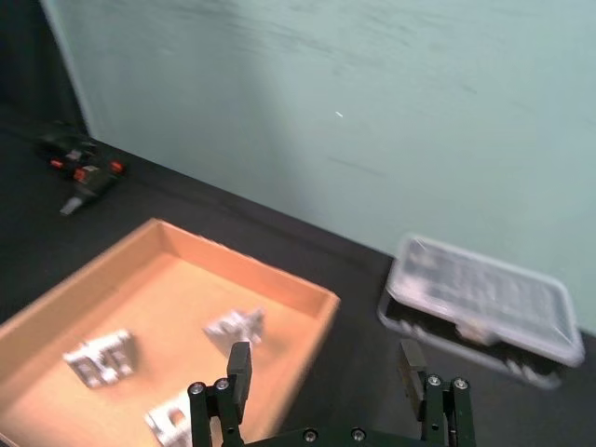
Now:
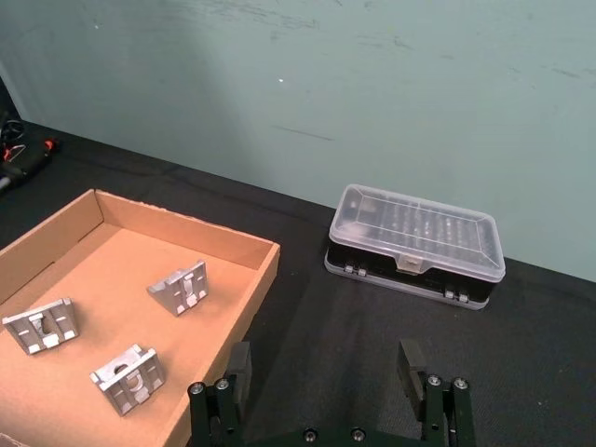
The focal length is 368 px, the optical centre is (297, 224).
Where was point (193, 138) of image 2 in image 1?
[245, 161]
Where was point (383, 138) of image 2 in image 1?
[438, 179]
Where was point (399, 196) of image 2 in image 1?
[464, 254]
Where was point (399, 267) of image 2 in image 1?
[462, 335]
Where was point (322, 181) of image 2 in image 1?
[370, 215]
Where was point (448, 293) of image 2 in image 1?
[510, 363]
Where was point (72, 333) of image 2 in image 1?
[129, 370]
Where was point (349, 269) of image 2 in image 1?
[406, 325]
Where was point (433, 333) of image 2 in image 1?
[495, 409]
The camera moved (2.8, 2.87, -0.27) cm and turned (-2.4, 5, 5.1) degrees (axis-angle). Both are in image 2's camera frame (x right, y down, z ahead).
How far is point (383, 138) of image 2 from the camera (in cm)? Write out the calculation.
In image 1: (438, 179)
Lens distortion: small
With the camera's turn undone = (438, 179) rotated by (2.4, -5, -5.1) degrees = (398, 154)
Disparity in y = 154 - 138 = 16 px
Pixels from centre = 154 - 224 = -70 px
Depth = (focal length × move down - pixels from centre × move ahead) / disparity = (368 × 2.87 - (-70) × (-0.27)) / 16 = (1056.16 - 18.9) / 16 = 1037.26 / 16 = 64.8 cm
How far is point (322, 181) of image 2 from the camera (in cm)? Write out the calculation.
In image 1: (370, 215)
Lens distortion: small
With the camera's turn undone = (370, 215) rotated by (2.4, -5, -5.1) degrees = (336, 195)
Disparity in x = 336 - 322 = 14 px
Pixels from centre = 336 - 297 = 39 px
Depth = (focal length × move right - pixels from centre × move ahead) / disparity = (368 × 2.8 - 39 × (-0.27)) / 14 = (1030.4 - (-10.53)) / 14 = 1040.93 / 14 = 74.4 cm
